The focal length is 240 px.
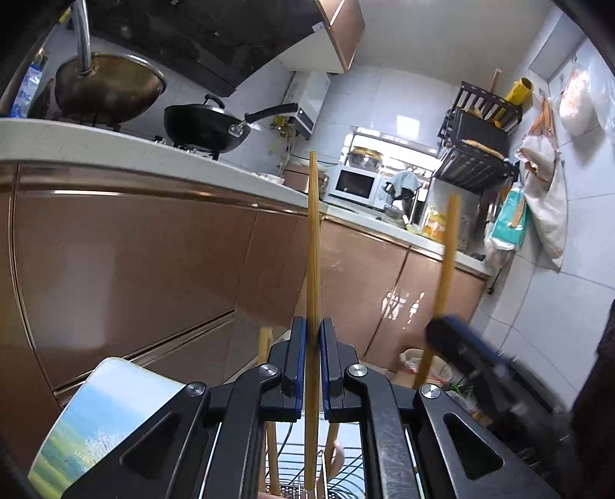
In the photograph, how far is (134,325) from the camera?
335mm

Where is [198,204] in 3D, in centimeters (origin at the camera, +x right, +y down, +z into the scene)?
(-21.3, -11.0, 40.4)

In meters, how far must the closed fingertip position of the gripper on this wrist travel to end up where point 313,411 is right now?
0.052

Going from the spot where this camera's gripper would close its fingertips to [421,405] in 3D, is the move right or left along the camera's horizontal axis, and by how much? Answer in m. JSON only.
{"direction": "right", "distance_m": 0.035}

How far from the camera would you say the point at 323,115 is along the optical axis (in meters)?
1.582

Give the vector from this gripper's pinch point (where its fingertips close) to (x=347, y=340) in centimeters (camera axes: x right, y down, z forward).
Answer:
(19.4, 38.2, 108.1)

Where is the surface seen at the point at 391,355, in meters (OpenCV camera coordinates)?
(0.427, 0.489, 1.134)

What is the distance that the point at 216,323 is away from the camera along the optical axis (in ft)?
1.974

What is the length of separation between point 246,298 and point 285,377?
0.680 m

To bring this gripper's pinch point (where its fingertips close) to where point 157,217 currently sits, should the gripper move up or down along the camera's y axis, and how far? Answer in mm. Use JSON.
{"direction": "up", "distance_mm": 110}

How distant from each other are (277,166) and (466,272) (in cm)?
138.3

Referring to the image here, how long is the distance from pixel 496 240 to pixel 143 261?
43.62 inches

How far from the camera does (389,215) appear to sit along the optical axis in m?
1.521

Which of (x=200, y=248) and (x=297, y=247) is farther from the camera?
(x=297, y=247)

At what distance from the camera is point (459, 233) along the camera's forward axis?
1.349 meters

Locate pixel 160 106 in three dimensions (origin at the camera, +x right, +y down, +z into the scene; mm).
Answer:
(-576, -600, 619)

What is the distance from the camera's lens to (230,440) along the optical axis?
1.85 inches

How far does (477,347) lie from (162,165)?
0.409 metres

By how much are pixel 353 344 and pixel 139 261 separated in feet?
3.651

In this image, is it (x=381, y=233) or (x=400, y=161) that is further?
(x=400, y=161)

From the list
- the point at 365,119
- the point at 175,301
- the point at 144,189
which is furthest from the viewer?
the point at 365,119

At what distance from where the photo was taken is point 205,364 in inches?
23.56

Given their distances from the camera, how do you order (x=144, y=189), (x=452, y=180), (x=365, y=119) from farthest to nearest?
1. (x=365, y=119)
2. (x=452, y=180)
3. (x=144, y=189)

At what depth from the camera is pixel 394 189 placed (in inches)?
50.67

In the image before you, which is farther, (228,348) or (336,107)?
(336,107)

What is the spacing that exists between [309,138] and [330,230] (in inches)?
36.36

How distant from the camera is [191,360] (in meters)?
0.528
